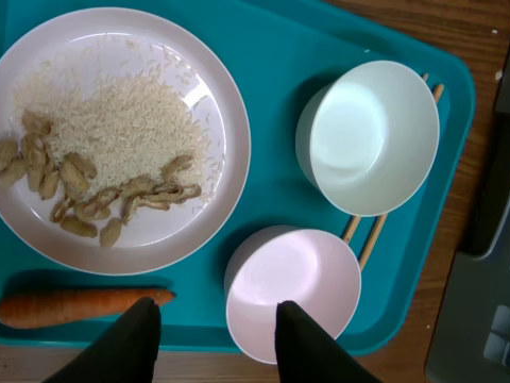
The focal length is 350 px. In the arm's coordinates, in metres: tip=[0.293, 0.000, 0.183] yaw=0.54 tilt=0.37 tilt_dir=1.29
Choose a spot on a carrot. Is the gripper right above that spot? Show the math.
Carrot: pixel (39, 309)
Spot straight below the gripper: (154, 191)
Offset right in the picture: about -0.085 m
Offset up in the picture: about -0.081 m
Picture right, in the arm's axes = (cos(yaw), sin(yaw)) = (cos(0.54), sin(0.54)) = (0.858, 0.514)
Picture up, in the arm's axes = (-sin(yaw), cos(yaw)) = (-0.514, 0.858)
Move = offset right * picture right + offset up * picture up = -0.085 * (0.858, 0.514) + (-0.081) * (-0.514, 0.858) = (-0.031, -0.113) m
New position = tip + move = (0.293, 0.000) + (-0.031, -0.113) = (0.262, -0.113) m
Distance to move = sqrt((-0.031)^2 + (-0.113)^2) = 0.117 m
Lined up (within 0.02 m)? 0.117 >= 0.02, so no
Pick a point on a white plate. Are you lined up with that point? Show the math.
White plate: pixel (115, 40)
Spot straight below the gripper: (154, 191)
Offset right in the picture: about -0.023 m
Offset up in the picture: about 0.106 m
Picture right, in the arm's axes = (cos(yaw), sin(yaw)) = (cos(0.54), sin(0.54)) = (0.858, 0.514)
Picture up, in the arm's axes = (-sin(yaw), cos(yaw)) = (-0.514, 0.858)
Move = offset right * picture right + offset up * picture up = -0.023 * (0.858, 0.514) + 0.106 * (-0.514, 0.858) = (-0.074, 0.079) m
New position = tip + move = (0.293, 0.000) + (-0.074, 0.079) = (0.219, 0.079) m
Distance to move = sqrt((-0.074)^2 + 0.079^2) = 0.108 m
Lined up (within 0.02 m)? 0.108 >= 0.02, so no
